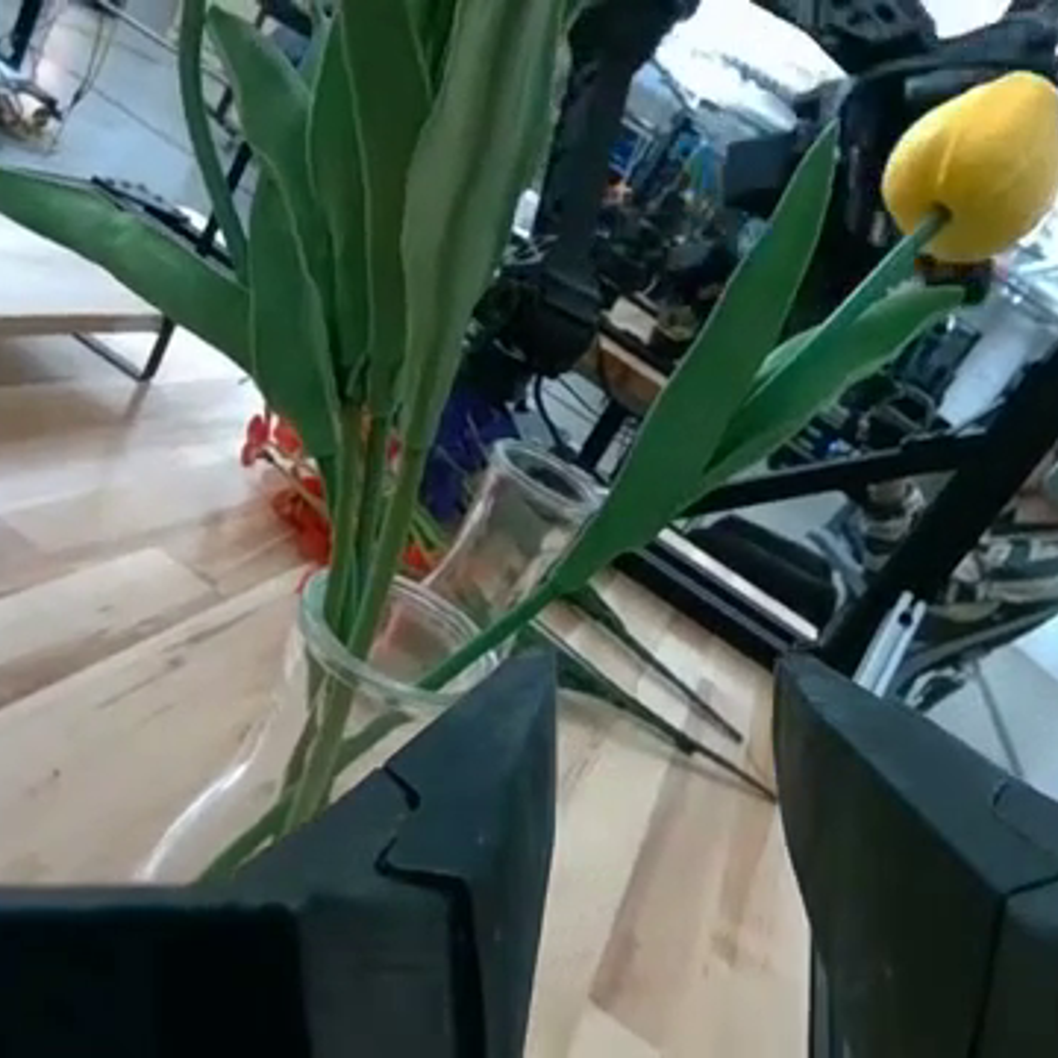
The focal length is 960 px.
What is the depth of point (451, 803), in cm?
6.9
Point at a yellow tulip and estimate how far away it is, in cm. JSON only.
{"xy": [980, 157], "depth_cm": 19.3}
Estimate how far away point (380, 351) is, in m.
0.19
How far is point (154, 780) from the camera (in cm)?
32.6
